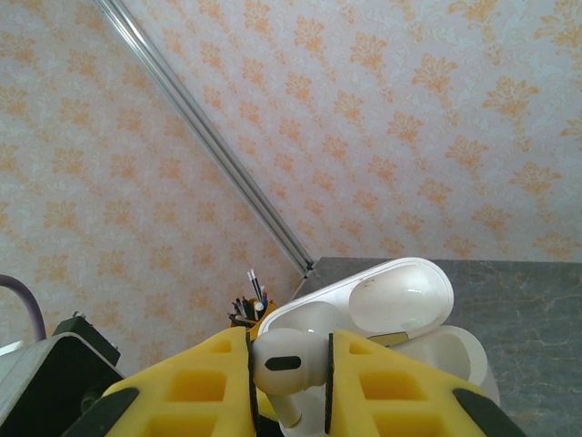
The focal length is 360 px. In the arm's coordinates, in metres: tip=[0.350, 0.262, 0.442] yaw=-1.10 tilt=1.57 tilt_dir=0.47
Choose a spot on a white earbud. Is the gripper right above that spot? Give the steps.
White earbud: at (282, 362)
Where the gripper would land: (296, 349)
Gap right in the image ≈ 0.001 m
Gap up in the image ≈ -0.011 m
Image right, in the arm's axes = (cos(yaw), sin(yaw)) = (cos(-1.10), sin(-1.10)) = (0.454, -0.891)
Image up, in the arm's axes = (-sin(yaw), cos(yaw)) = (0.891, 0.454)
Move = gap right × image right + gap up × image up = 0.001 × (0.454, -0.891) + (-0.011) × (0.891, 0.454) = (-0.009, -0.006) m
Target = tip + move = (0.350, 0.262) + (-0.009, -0.006) = (0.341, 0.256) m
Distance to move = √((-0.009)² + (-0.006)²) = 0.011 m
Lined up (within 0.02 m)? 0.011 < 0.02, so yes
